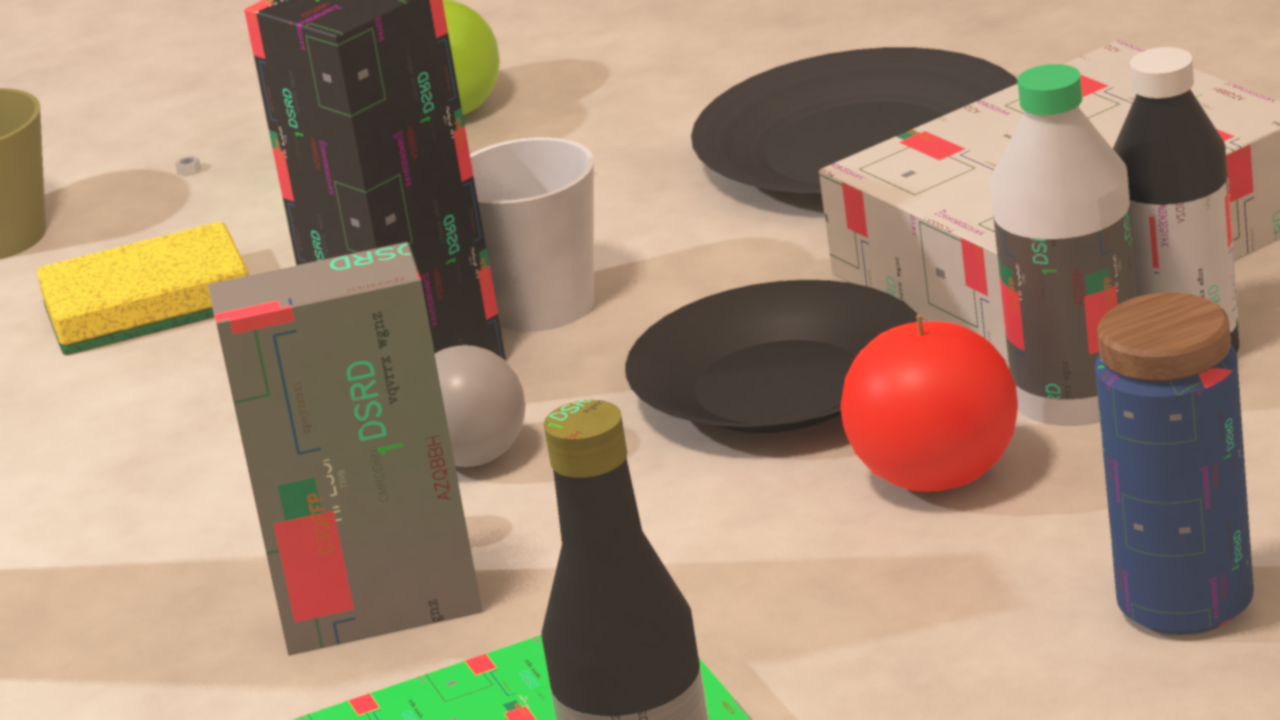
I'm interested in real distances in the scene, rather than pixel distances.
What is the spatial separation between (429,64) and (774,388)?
0.786 feet

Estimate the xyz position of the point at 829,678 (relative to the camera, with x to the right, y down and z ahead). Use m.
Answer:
(0.084, 0.142, 1.656)

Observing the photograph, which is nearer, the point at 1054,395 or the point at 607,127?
the point at 1054,395

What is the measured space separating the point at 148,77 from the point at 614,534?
1030 millimetres

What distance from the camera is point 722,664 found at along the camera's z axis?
5.506 ft

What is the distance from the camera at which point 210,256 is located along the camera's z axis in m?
2.071

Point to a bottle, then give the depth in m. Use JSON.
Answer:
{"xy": [1059, 246], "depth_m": 1.777}

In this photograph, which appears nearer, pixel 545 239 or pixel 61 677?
pixel 61 677

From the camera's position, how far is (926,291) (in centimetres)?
192.9

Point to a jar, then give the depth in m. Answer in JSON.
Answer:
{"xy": [1174, 463], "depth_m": 1.599}

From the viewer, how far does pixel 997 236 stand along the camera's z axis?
180.3 cm

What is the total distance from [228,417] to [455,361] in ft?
0.553

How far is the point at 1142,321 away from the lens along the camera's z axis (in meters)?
1.603

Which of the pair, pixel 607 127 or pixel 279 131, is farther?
pixel 607 127

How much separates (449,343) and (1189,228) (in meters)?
0.390

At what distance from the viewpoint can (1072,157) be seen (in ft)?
5.799

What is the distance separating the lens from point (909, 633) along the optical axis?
1.679 meters

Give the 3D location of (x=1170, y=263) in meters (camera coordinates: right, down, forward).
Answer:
(0.260, -0.047, 1.824)

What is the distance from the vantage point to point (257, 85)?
7.677ft
